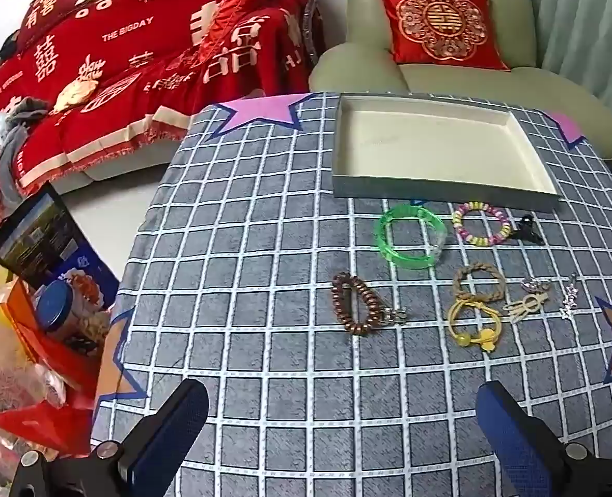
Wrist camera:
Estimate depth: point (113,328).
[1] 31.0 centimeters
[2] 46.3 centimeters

1

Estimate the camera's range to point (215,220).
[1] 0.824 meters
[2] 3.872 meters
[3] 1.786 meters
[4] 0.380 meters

4

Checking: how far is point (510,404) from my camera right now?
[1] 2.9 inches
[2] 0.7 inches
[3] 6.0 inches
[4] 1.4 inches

1

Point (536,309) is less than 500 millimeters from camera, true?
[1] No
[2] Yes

2

